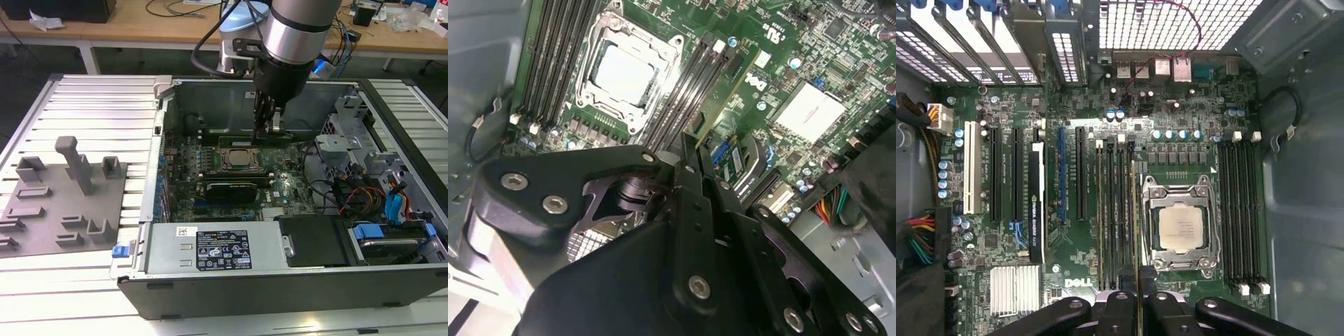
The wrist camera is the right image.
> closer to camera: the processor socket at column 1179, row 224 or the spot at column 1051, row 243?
spot at column 1051, row 243
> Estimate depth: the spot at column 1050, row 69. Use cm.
21.6
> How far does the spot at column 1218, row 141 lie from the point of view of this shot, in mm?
282
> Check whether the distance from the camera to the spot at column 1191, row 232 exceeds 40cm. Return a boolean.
False
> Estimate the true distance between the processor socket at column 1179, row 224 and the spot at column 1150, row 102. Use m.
0.125
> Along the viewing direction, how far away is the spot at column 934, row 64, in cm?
22.3
